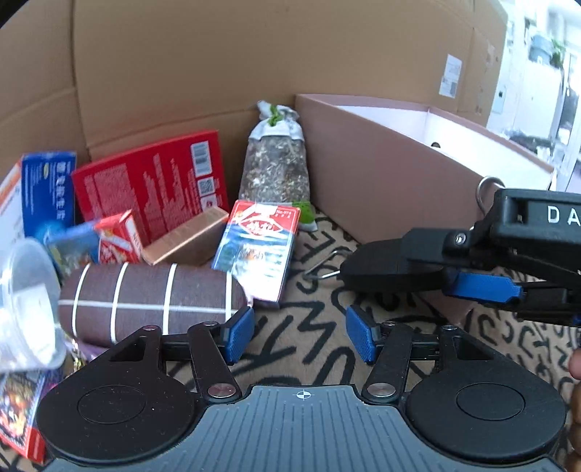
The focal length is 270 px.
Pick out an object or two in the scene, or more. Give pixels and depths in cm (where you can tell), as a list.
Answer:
- scale (389,269): 17.3 cm
- red box (153,182): 20.3 cm
- clear cup (25,305)
- card pack (260,247): 21.8 cm
- blue box (47,189)
- brown roll (145,298): 15.2 cm

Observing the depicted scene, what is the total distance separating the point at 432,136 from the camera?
44.0 centimetres

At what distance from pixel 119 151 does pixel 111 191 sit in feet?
0.17

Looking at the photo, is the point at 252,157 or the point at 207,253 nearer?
the point at 207,253

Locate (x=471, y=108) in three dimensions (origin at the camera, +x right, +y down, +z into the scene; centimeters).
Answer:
(43.9, -35.8, 53.6)

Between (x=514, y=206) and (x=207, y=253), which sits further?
(x=207, y=253)

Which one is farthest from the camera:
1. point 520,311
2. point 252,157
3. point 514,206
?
point 252,157

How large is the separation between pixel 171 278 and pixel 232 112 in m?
0.18

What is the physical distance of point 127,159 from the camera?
0.18 m

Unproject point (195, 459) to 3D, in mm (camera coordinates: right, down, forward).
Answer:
(-21, 42, 38)

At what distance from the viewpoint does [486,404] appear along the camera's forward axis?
0.05 m

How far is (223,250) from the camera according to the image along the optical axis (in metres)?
0.21

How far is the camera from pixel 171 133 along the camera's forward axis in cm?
22.7

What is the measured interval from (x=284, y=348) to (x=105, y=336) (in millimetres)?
126

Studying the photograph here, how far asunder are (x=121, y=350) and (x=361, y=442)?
3.06 inches

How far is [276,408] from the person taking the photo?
0.181 ft

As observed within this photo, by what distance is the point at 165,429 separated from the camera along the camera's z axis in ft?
0.14

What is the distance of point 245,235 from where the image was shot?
0.737ft
